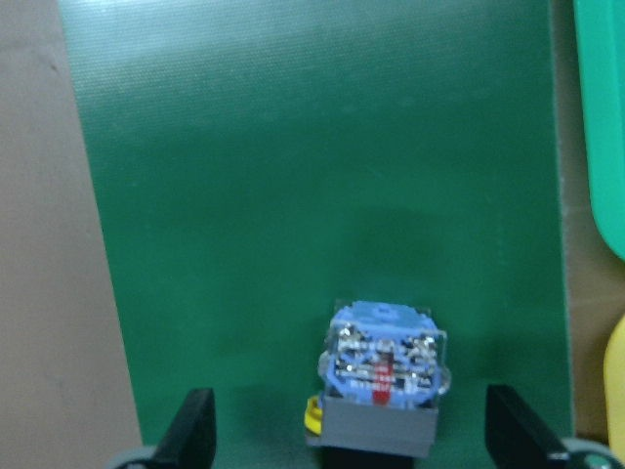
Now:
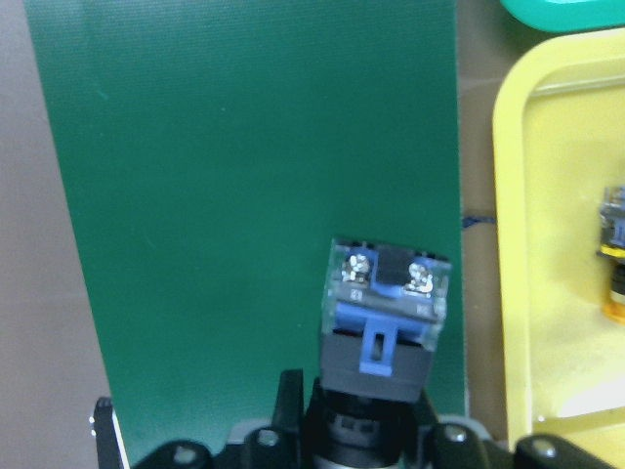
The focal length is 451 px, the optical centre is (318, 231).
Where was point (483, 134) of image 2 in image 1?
[592, 359]
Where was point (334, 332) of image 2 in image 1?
moved
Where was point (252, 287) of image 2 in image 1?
out of view
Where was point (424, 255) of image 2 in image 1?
moved
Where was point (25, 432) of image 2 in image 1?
out of view
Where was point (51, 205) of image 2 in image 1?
[136, 423]
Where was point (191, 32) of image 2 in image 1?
[281, 348]
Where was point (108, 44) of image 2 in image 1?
[198, 360]
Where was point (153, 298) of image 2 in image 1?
out of view
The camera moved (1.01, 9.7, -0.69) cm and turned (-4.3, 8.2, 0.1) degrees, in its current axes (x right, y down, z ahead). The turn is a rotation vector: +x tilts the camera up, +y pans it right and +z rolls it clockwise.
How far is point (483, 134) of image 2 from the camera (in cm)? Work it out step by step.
Match in image 1: (592, 359)
Lens distortion: small
Without the rotation = (592, 359) rotated by (4.3, -8.2, -0.1) degrees = (507, 315)
Shift in y = 315 - 134 = 181 px
Pixels from centre = 315 - 231 = 84 px
Depth = (focal length * move down - pixels from centre * move ahead) / shift = (451 * 9.7 - 84 * (-0.69)) / 181 = (4374.7 - (-57.96)) / 181 = 4432.66 / 181 = 24.5 cm
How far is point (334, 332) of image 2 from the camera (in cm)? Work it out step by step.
Match in image 1: it moved, so can't triangulate
Estimated depth: about 12.5 cm
